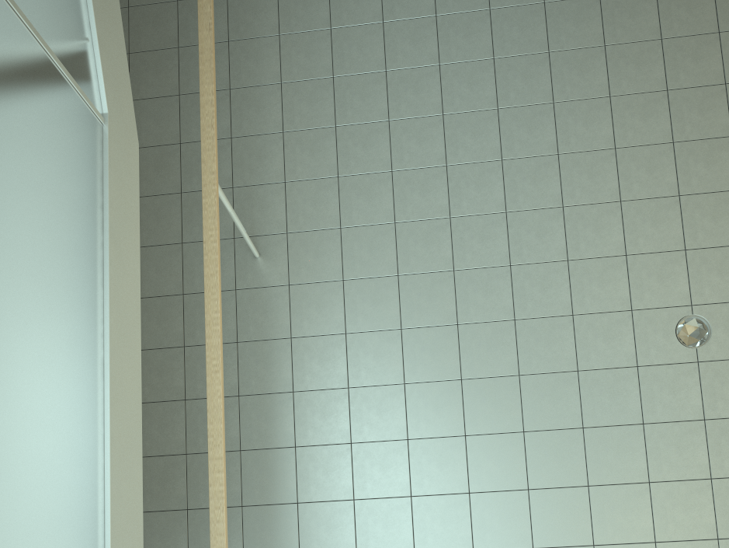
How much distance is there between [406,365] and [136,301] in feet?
5.66

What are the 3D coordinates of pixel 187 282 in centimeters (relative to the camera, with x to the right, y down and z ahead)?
(-106, 6, 413)

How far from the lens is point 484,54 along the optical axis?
4497mm

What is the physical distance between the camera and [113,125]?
2589 millimetres

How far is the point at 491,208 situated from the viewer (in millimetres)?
4107

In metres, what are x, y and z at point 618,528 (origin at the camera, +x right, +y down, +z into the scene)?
(1.37, 1.32, 3.32)

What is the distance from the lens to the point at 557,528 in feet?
11.0

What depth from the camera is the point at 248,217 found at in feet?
13.9

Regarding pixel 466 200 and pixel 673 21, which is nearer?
pixel 466 200

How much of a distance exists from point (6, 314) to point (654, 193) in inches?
137

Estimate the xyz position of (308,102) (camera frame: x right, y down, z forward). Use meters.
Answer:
(-0.34, -0.99, 4.50)

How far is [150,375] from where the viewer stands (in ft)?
12.9

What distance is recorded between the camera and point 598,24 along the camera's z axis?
14.7 feet

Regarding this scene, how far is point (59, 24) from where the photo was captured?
2.35 metres

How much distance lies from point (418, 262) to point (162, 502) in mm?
2039

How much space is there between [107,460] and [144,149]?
2.80m

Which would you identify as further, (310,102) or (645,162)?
(310,102)

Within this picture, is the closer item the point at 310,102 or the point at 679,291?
the point at 679,291

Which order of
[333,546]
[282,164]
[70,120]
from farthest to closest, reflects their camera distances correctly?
[282,164] → [333,546] → [70,120]

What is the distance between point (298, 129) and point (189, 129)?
689 mm

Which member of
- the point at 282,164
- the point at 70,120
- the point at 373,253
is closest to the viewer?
the point at 70,120

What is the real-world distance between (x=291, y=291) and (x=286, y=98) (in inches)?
48.5

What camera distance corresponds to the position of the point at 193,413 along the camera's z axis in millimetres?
3804
